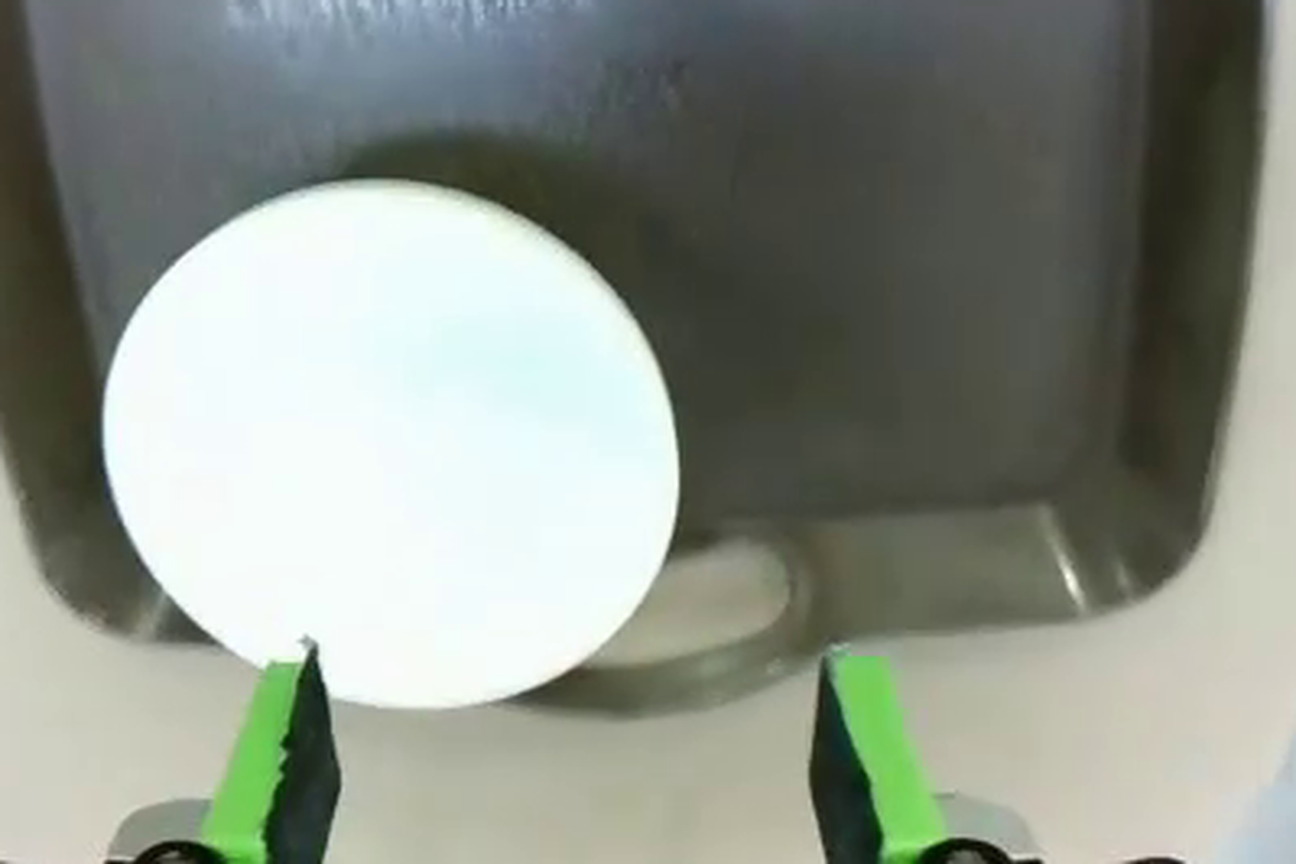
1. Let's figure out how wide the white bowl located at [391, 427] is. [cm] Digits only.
11.1
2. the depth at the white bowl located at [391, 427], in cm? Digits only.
21.7
